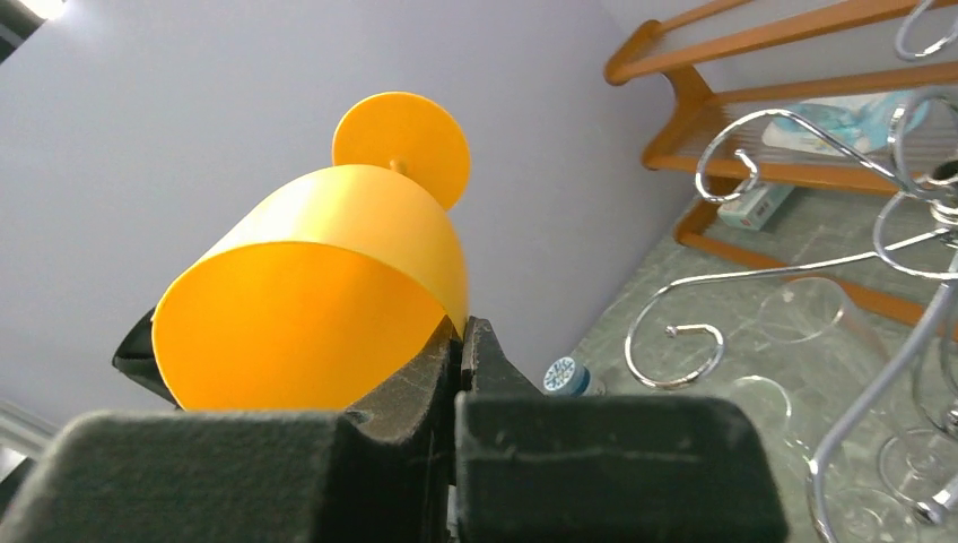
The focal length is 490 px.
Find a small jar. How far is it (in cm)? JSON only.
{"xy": [567, 381], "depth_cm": 69.8}
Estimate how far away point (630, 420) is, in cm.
3.3
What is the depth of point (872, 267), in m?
0.532
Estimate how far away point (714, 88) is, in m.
0.731
